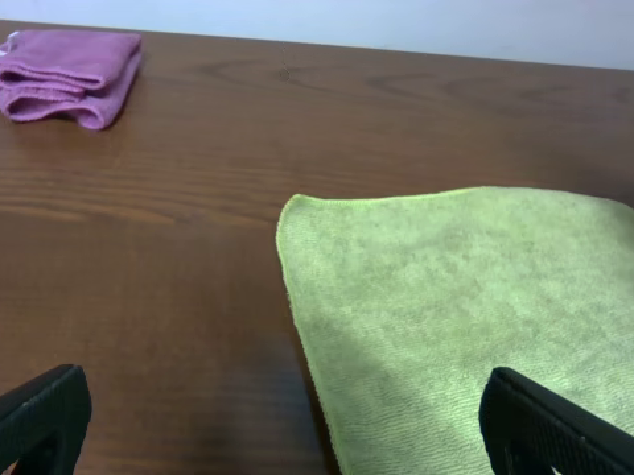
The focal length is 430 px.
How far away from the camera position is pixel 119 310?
9.83 inches

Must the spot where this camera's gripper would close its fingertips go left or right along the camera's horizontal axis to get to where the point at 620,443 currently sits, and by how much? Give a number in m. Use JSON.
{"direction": "right", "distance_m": 0.053}

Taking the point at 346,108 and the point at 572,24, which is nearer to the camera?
the point at 346,108

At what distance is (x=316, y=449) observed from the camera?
8.43 inches

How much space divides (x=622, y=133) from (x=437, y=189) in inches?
11.17

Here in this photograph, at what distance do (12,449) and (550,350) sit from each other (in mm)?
293

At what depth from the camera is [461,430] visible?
0.766 feet

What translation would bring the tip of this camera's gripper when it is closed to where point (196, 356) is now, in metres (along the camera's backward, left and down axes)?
(-0.143, 0.060, 0.034)

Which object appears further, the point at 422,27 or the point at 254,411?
the point at 422,27

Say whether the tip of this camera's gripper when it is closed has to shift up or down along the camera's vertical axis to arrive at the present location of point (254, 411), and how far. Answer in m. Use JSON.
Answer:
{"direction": "down", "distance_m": 0.057}

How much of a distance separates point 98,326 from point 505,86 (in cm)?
54.6

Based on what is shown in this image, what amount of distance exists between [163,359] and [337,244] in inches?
5.70

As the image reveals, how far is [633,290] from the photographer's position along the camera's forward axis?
0.331m

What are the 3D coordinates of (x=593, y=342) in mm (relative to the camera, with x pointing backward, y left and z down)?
(-290, -178, 68)

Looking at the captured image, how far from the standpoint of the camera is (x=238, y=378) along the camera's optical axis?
233mm

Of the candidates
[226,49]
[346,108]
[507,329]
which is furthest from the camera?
[226,49]

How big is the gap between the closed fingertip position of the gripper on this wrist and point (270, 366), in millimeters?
153

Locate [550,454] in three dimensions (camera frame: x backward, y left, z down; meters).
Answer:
(-0.076, -0.040, 0.037)

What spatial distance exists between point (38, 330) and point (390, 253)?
0.232m

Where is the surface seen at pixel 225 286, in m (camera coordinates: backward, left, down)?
(-0.275, 0.060, 0.032)

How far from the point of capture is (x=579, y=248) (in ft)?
1.167

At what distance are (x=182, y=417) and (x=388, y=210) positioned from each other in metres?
0.220

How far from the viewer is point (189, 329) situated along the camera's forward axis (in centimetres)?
24.9

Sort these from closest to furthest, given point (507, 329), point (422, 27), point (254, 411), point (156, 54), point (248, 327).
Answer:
point (254, 411) → point (248, 327) → point (507, 329) → point (156, 54) → point (422, 27)

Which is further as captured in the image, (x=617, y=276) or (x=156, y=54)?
(x=156, y=54)

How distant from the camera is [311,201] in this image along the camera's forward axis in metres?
0.347

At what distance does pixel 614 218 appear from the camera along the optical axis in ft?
1.288
